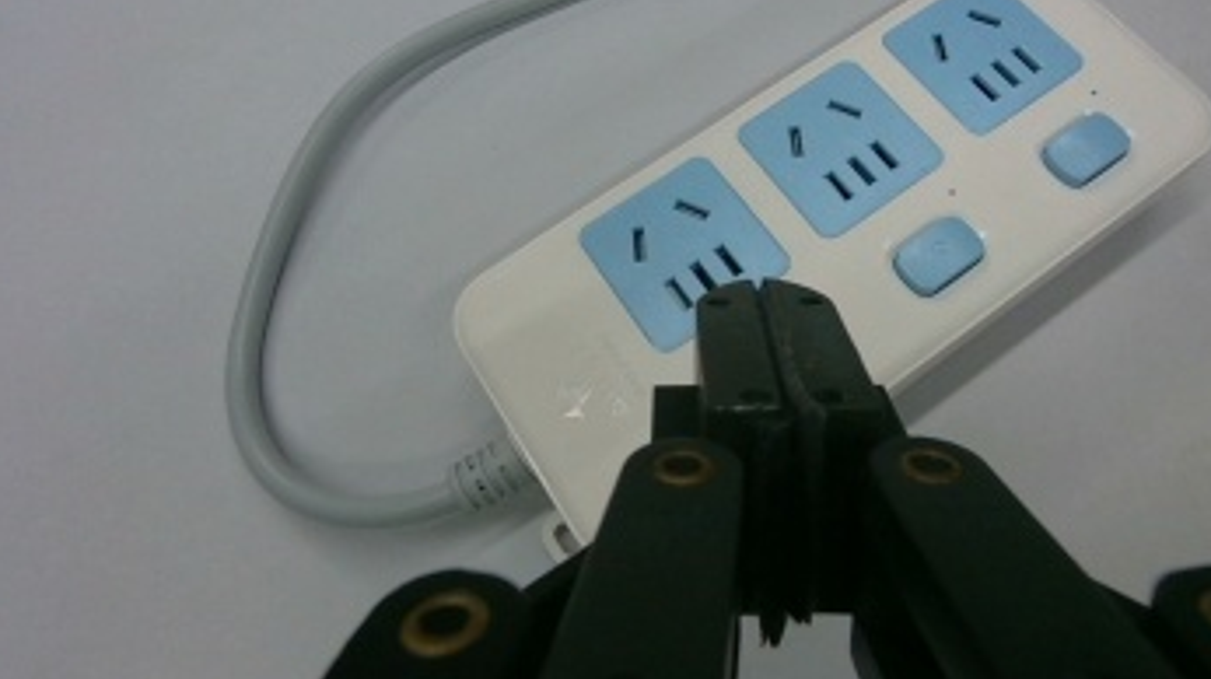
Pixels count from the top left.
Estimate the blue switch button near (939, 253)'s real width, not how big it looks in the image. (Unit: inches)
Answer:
About 0.5 inches.
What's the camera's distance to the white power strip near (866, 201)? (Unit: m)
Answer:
About 0.163 metres.
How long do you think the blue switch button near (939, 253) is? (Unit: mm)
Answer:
close to 17 millimetres
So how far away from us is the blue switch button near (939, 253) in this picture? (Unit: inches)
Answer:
Roughly 6.1 inches from the viewpoint.
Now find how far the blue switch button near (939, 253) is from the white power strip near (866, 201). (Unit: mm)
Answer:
Estimated: 19 millimetres.
